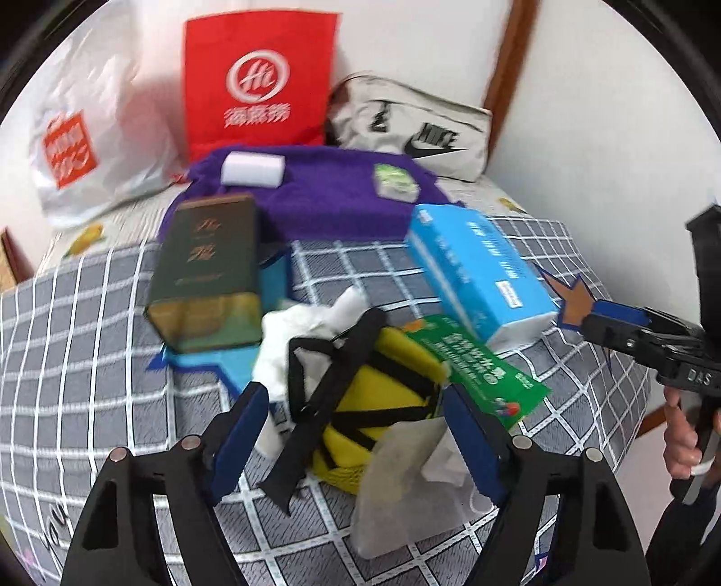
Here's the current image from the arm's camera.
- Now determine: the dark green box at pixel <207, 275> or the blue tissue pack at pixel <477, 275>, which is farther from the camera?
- Farther: the blue tissue pack
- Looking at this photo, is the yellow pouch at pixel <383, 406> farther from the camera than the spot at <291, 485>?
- Yep
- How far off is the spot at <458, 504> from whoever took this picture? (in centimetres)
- Roughly 14.4 cm from the viewpoint.
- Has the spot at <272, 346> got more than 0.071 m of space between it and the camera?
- Yep
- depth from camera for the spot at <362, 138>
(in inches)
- That's 15.6 in.
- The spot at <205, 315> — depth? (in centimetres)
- Roughly 15.6 cm from the viewpoint.
